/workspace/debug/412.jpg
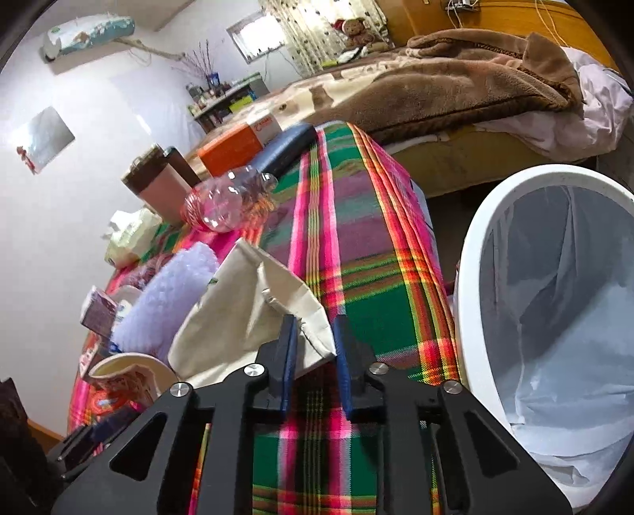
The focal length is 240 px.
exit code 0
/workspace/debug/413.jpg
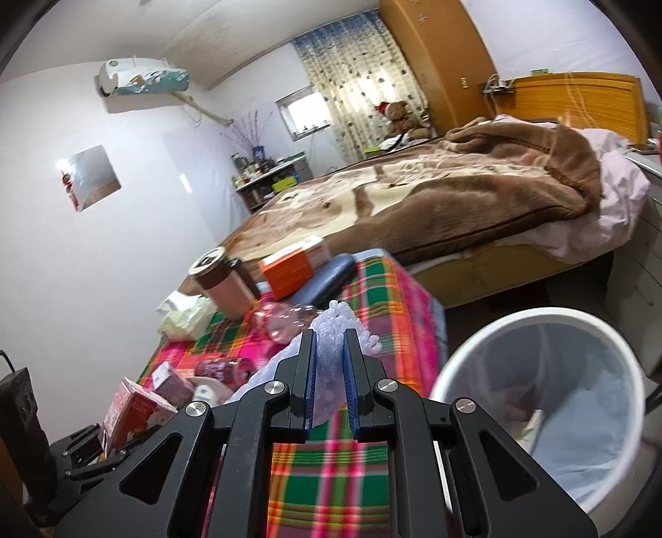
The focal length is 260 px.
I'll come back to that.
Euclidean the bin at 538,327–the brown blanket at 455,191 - 491mm.
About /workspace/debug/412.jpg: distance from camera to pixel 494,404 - 66mm.
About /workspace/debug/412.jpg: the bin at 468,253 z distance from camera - 115mm.
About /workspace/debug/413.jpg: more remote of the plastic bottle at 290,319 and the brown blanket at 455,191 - The brown blanket.
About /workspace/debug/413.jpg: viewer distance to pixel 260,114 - 2341mm.
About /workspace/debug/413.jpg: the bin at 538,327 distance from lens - 206mm.
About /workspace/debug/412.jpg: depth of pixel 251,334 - 117mm.
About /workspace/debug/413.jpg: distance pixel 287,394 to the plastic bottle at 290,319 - 260mm.
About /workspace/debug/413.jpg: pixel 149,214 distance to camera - 1425mm.
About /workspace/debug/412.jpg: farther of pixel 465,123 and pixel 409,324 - Pixel 465,123.
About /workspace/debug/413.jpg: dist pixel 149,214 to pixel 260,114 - 1699mm.
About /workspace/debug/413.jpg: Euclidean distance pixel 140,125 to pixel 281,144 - 1546mm.
